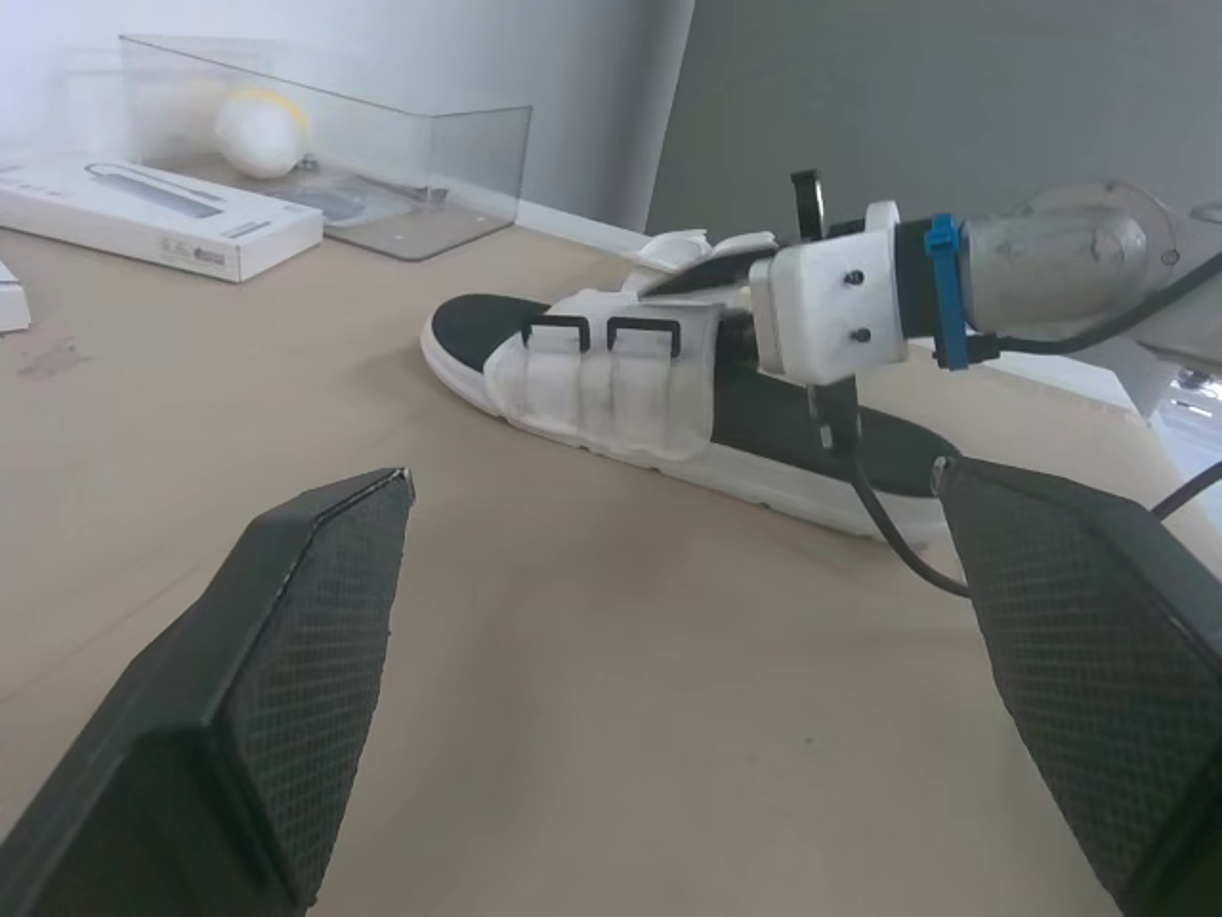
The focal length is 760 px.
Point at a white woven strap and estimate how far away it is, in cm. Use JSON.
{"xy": [634, 400], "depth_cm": 32.0}
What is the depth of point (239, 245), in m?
0.44
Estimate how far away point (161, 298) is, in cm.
41.7
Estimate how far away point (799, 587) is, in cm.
29.4
